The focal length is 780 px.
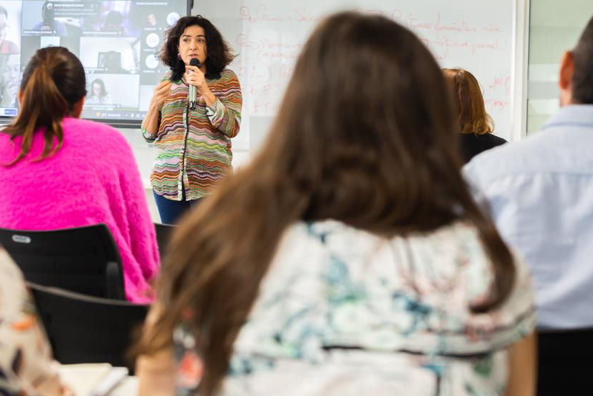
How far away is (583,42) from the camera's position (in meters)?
1.51

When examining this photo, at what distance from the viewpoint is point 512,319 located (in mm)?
847

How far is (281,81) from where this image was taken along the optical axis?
193 inches

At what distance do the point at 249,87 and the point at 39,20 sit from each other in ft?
4.54

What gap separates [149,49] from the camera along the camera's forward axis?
484 cm

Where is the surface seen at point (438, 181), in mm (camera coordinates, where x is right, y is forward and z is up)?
(156, 859, 19)

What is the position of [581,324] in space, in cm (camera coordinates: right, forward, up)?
(50, 136, -22)

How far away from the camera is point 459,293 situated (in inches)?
31.7

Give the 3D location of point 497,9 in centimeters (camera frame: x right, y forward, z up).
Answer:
(122, 475, 115)

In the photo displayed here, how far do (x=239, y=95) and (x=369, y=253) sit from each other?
297 cm

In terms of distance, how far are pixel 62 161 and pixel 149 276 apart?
1.46ft

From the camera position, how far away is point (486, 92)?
482 centimetres

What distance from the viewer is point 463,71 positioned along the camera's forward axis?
302cm

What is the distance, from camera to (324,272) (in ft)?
2.60

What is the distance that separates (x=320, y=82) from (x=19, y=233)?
1.35m

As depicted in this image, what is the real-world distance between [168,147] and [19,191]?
5.00ft

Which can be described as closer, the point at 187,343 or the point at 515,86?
the point at 187,343

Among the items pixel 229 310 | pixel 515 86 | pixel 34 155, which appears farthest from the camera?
pixel 515 86

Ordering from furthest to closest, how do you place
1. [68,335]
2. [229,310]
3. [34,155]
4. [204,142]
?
[204,142] → [34,155] → [68,335] → [229,310]

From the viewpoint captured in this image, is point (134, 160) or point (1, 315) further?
point (134, 160)

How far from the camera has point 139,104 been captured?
16.0 ft

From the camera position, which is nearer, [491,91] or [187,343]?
[187,343]

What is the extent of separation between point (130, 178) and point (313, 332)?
1.63 metres
